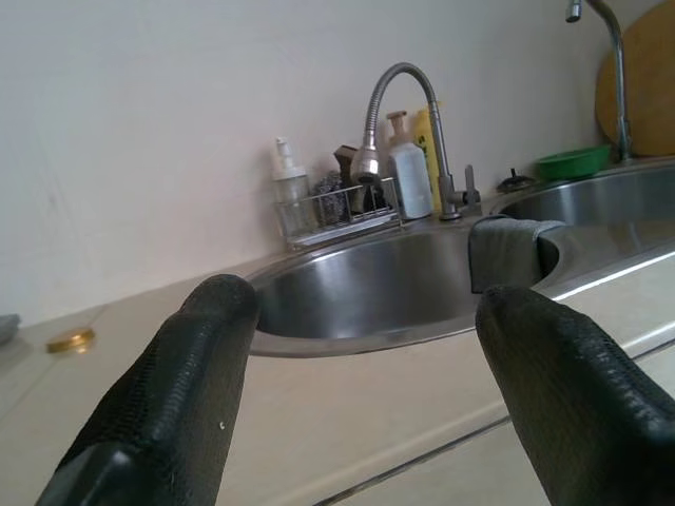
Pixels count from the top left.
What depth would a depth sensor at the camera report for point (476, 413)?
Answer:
around 8.3 inches
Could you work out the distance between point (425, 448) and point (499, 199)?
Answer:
around 27.0 inches
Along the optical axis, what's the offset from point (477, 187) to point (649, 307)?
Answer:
around -23.5 inches
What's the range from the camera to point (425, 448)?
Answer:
around 7.9 inches
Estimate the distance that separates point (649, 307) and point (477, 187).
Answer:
around 24.6 inches
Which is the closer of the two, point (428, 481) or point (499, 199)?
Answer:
point (428, 481)
